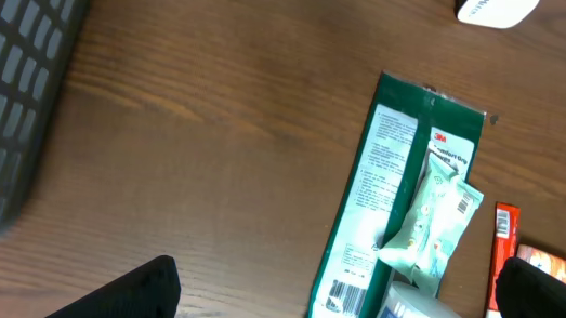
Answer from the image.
**Question:** Sweeping your gaze from the left side of the picture, which of the red packet near (507, 211) or the barcode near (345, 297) would you notice later?
**Answer:** The red packet

**Question:** If the items were listed from top to bottom as they appear in the image, would the barcode come after the red packet near (507, 211)?
**Answer:** Yes

**Question:** Would a gripper starting at the right edge of the image have less or more risk of hitting the red packet near (507, 211) than one at the left edge?
**Answer:** More

